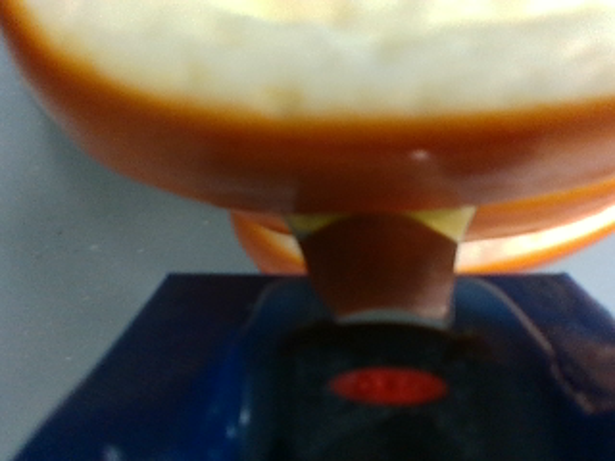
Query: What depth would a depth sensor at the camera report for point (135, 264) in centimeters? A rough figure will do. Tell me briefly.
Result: Point (135, 264) appears at a camera distance of 14 centimeters.
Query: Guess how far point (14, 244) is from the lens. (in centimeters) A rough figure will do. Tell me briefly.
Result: From where the picture was taken, point (14, 244) is about 14 centimeters away.
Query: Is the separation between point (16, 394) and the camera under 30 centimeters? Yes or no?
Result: Yes
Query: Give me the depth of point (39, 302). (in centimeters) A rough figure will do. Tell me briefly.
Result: Seen from the camera, point (39, 302) lies at a depth of 14 centimeters.
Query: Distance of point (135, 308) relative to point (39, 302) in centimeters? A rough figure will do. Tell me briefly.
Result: The distance from point (39, 302) to point (135, 308) is 2 centimeters.
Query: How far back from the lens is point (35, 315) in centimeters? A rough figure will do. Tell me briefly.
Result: From where the picture was taken, point (35, 315) is about 14 centimeters away.
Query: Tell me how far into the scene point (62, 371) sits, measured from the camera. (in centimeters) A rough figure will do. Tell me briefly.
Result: The range from the camera to point (62, 371) is 14 centimeters.
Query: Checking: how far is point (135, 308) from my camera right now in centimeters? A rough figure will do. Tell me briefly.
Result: The depth of point (135, 308) is 14 centimeters.
